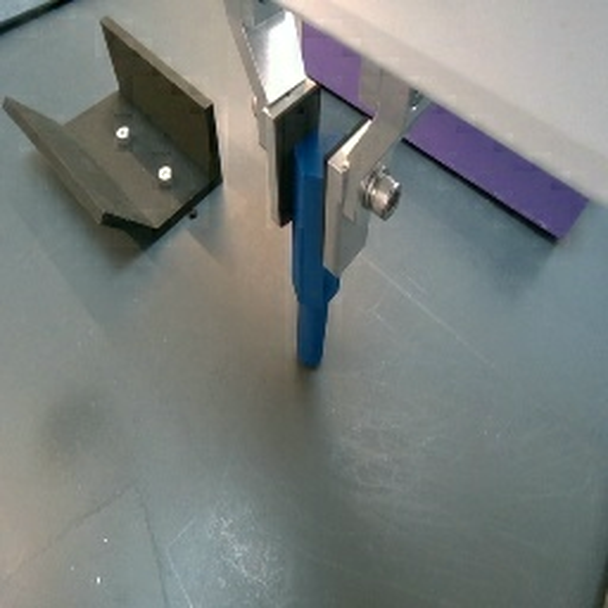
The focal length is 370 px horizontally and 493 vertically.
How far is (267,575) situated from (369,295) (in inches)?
5.13

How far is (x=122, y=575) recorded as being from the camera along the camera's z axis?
16.4cm

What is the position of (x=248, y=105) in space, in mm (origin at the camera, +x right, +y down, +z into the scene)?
(-41, -125, 311)

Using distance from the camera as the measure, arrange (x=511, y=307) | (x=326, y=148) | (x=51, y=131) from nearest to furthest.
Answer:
(x=326, y=148)
(x=511, y=307)
(x=51, y=131)

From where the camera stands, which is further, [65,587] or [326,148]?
[65,587]

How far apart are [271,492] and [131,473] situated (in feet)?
0.229

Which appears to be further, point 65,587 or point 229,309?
point 229,309

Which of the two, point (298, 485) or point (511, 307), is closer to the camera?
point (298, 485)

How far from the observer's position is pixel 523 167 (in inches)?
9.54

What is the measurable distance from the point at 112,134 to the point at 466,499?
29.9 cm

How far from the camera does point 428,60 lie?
6.9cm

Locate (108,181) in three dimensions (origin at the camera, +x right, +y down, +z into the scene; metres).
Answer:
(-0.129, -0.062, 0.251)

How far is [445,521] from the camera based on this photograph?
0.580 feet

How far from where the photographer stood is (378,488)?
183 mm

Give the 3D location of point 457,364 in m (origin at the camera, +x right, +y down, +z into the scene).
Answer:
(0.092, 0.026, 0.213)

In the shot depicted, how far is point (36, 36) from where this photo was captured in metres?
0.348

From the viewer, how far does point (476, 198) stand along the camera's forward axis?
27.1cm

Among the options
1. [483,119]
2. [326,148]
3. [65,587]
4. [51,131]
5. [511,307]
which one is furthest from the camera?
[51,131]

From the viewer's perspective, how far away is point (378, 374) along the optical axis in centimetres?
20.9

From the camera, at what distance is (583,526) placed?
0.177m

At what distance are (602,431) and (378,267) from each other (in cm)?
13.8

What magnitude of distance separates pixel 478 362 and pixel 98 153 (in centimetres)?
28.1

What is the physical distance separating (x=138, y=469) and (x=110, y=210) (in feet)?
0.362
